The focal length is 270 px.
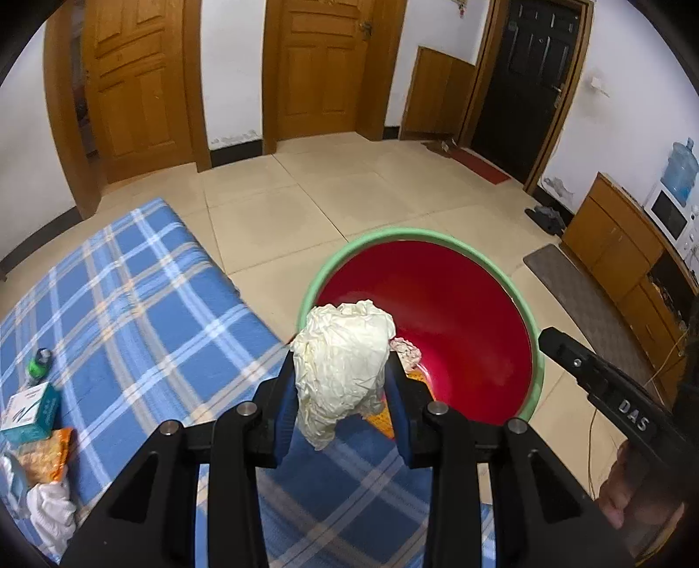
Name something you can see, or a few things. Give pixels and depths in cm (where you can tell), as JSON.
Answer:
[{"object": "blue plaid table", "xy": [143, 306], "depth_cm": 18.3}, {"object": "crumpled cream paper wad", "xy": [340, 367], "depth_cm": 10.6}, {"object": "red bin", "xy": [459, 306], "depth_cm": 34.2}, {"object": "green bottle", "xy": [39, 363]}, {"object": "teal box", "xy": [32, 411]}, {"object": "orange snack bag", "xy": [47, 455]}]

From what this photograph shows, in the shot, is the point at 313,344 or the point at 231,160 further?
the point at 231,160

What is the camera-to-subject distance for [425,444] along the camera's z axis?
65 mm

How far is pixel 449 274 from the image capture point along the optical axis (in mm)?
318

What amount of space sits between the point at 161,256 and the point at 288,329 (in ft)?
2.013

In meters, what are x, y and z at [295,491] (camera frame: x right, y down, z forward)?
(-0.029, 0.115, 0.120)

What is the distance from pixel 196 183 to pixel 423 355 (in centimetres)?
153.0

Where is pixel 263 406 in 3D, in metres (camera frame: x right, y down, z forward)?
(-0.027, 0.038, 0.079)

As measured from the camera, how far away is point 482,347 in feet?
1.046

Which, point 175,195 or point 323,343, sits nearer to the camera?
point 323,343

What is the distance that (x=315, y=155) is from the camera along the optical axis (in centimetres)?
162.9

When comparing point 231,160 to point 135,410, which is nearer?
point 135,410

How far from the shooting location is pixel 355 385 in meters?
0.105

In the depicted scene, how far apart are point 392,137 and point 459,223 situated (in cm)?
119.3

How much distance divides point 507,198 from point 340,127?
143.5 cm

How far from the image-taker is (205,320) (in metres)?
0.184

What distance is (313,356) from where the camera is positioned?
10.7 centimetres

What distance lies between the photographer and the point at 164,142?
1298 mm
